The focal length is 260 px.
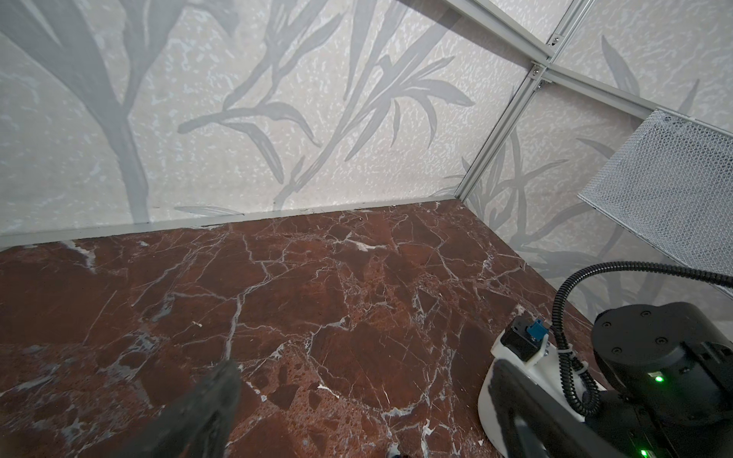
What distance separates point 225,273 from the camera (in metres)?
0.357

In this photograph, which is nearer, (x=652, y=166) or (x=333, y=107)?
(x=333, y=107)

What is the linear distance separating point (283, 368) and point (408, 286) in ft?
0.794

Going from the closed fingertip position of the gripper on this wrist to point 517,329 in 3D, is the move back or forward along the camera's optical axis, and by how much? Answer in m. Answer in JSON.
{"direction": "forward", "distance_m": 0.189}

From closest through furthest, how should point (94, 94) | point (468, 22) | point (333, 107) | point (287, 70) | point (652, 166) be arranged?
point (94, 94) < point (287, 70) < point (333, 107) < point (468, 22) < point (652, 166)

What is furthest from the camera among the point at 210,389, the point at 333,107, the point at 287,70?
the point at 333,107

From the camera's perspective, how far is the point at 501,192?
77.0 cm

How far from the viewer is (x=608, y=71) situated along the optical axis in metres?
0.564

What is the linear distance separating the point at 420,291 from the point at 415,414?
0.187 meters

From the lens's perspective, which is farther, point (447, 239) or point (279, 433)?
point (447, 239)

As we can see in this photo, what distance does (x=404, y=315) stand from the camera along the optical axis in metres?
0.412

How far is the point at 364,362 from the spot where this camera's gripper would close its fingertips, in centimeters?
26.6

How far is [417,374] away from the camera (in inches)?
13.69

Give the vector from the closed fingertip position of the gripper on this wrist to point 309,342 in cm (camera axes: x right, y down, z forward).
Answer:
(-7.0, 8.7, 23.5)

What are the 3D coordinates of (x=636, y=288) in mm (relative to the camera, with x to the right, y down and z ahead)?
(600, 126, 568)

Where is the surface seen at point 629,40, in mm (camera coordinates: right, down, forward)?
(550, -364, 535)

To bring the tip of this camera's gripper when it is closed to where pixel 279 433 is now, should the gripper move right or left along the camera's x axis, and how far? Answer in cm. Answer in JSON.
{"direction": "left", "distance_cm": 8.5}

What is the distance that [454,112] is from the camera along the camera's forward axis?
24.27 inches

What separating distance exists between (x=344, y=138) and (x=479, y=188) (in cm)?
51.9

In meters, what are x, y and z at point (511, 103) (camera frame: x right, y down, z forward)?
(0.395, -0.315, 0.697)

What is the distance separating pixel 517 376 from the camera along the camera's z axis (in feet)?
0.263

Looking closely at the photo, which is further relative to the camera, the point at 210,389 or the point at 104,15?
the point at 104,15

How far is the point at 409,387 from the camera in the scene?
0.332m

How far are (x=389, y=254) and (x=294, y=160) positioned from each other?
0.244 m

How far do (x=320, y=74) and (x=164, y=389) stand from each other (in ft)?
1.372

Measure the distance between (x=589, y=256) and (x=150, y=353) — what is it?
0.851m

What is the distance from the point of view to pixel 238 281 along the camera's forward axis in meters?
0.356
